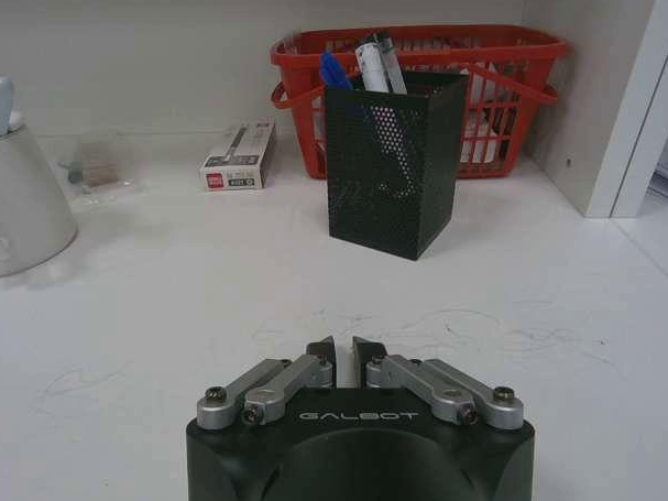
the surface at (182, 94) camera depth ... 539 mm
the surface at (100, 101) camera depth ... 550 mm
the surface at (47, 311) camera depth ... 264 mm
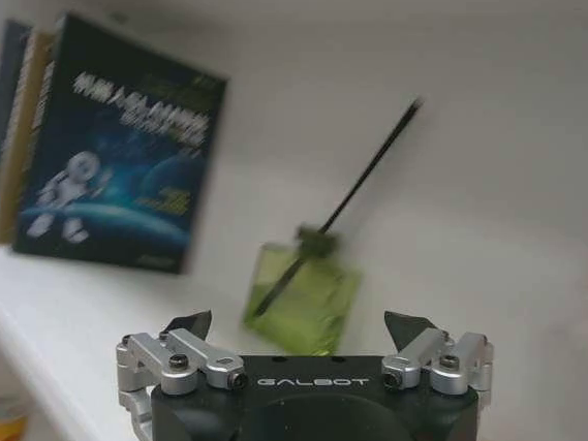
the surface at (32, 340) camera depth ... 263 mm
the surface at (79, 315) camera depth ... 321 mm
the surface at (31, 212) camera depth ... 412 mm
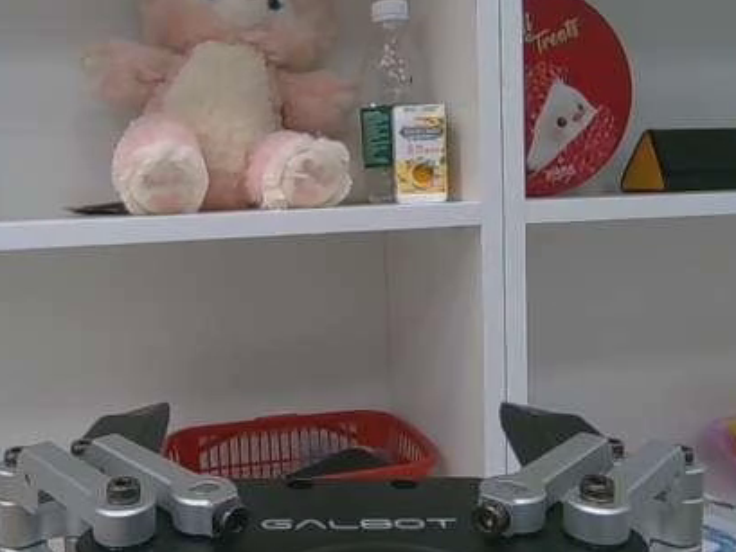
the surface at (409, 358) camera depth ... 742 mm
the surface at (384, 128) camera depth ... 614 mm
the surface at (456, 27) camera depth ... 579 mm
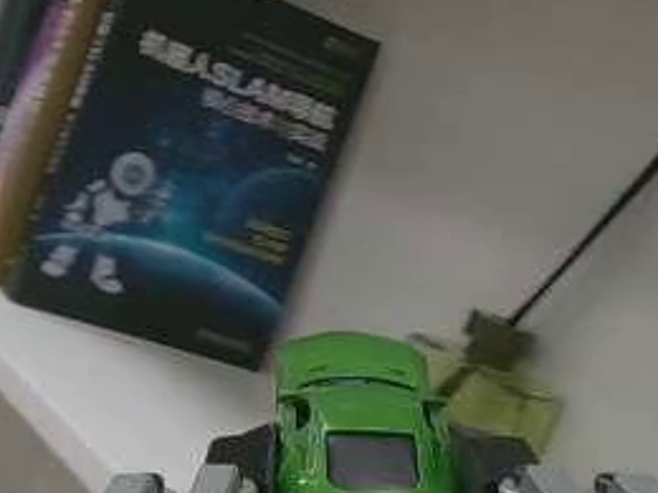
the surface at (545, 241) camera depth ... 188 mm
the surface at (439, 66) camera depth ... 217 mm
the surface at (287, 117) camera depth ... 225 mm
